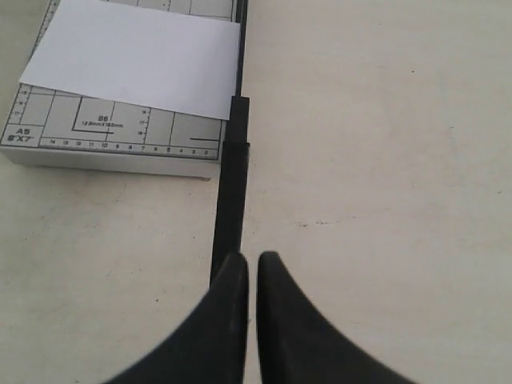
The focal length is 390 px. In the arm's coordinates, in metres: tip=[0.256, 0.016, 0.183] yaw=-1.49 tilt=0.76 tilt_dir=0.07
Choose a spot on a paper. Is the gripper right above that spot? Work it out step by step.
Paper: pixel (102, 50)
Where the gripper would land: (243, 318)
Offset right in the image: about -0.134 m
Offset up in the image: about 0.226 m
Image right, in the arm's axes = (cos(yaw), sin(yaw)) = (cos(-1.49), sin(-1.49)) = (0.081, -0.997)
Image up, in the arm's axes = (-sin(yaw), cos(yaw)) = (0.997, 0.081)
Move = offset right * image right + offset up * image up = -0.134 * (0.081, -0.997) + 0.226 * (0.997, 0.081) = (0.214, 0.152) m
Target = tip + move = (0.256, 0.016) + (0.214, 0.152) = (0.470, 0.168) m
Length of the move = sqrt(0.214^2 + 0.152^2) = 0.262 m
Lined up (within 0.02 m)? 0.262 >= 0.02, so no
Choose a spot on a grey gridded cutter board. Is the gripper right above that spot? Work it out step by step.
Grey gridded cutter board: pixel (56, 128)
Where the gripper would land: (243, 318)
Offset right in the image: about -0.156 m
Offset up in the image: about 0.142 m
Image right, in the arm's axes = (cos(yaw), sin(yaw)) = (cos(-1.49), sin(-1.49)) = (0.081, -0.997)
Image up, in the arm's axes = (-sin(yaw), cos(yaw)) = (0.997, 0.081)
Move = offset right * image right + offset up * image up = -0.156 * (0.081, -0.997) + 0.142 * (0.997, 0.081) = (0.129, 0.167) m
Target = tip + move = (0.256, 0.016) + (0.129, 0.167) = (0.385, 0.183) m
Length of the move = sqrt(0.129^2 + 0.167^2) = 0.211 m
Lined up (within 0.02 m)? 0.211 >= 0.02, so no
